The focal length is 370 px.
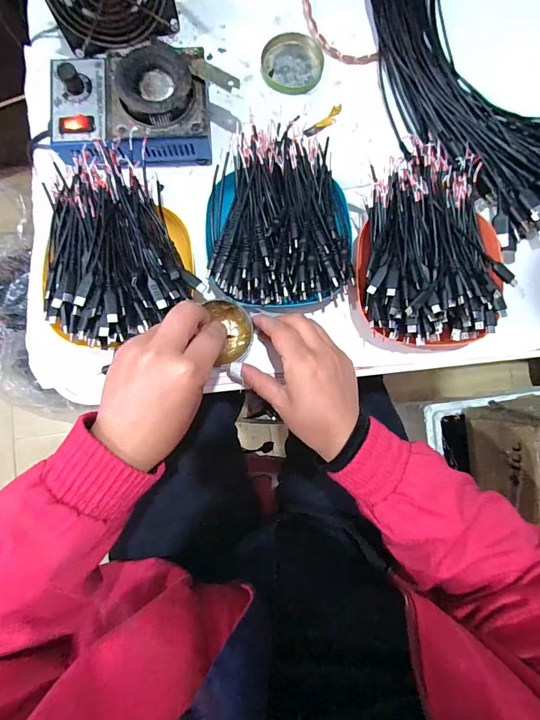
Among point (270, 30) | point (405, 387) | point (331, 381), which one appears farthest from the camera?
point (405, 387)

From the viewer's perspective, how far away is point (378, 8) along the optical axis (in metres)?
0.402

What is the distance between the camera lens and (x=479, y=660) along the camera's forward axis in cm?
21.7

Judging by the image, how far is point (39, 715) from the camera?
200 mm

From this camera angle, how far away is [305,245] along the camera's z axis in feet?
1.074

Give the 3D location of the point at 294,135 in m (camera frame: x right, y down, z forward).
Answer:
(0.024, -0.216, 0.357)

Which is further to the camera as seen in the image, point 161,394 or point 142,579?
point 142,579

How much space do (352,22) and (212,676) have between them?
1.955 feet

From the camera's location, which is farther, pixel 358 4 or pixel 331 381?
pixel 358 4

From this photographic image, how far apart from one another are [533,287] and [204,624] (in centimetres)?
42.8

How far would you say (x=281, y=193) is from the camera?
1.159ft

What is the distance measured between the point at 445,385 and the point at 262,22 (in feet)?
2.538

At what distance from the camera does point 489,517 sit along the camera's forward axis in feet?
1.005

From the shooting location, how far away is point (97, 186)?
1.083ft

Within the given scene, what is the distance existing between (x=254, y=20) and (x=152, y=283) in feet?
1.098

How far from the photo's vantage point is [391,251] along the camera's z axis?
0.335 m

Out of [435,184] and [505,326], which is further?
[505,326]

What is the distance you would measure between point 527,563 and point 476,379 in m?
0.677

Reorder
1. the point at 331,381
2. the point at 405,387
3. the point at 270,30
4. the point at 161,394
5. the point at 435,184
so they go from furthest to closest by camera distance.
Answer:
the point at 405,387
the point at 270,30
the point at 435,184
the point at 331,381
the point at 161,394

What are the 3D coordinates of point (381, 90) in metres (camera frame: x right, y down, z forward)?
(0.122, -0.292, 0.403)

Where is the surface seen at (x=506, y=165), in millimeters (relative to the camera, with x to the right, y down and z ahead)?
(241, -198, 378)

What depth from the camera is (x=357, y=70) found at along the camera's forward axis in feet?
1.344

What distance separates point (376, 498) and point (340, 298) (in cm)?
19.2
